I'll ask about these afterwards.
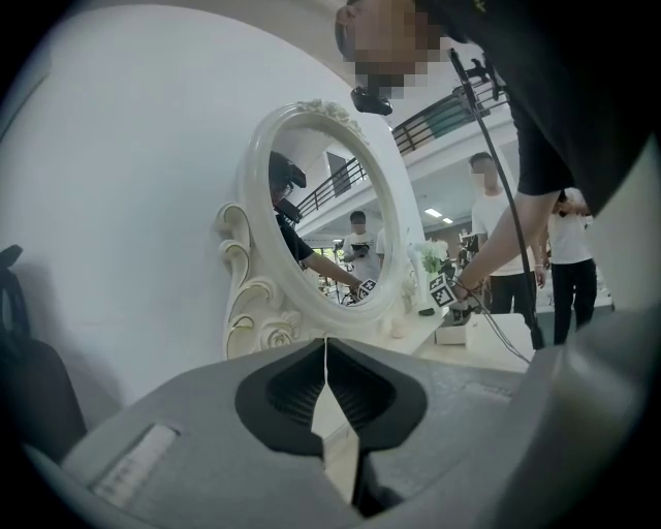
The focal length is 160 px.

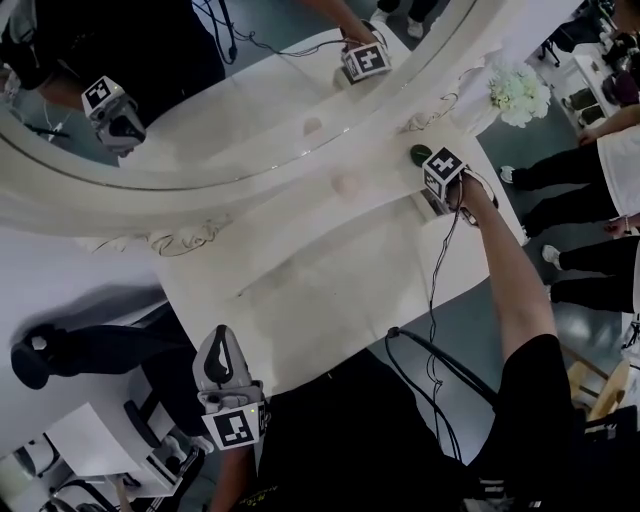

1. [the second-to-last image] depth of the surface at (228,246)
210 mm
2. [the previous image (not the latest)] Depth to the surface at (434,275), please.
626 mm
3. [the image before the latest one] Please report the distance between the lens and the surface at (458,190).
2865 mm
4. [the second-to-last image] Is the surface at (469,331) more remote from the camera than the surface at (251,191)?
Yes
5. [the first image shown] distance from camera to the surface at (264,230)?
242 mm
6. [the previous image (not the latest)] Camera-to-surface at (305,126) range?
368 mm
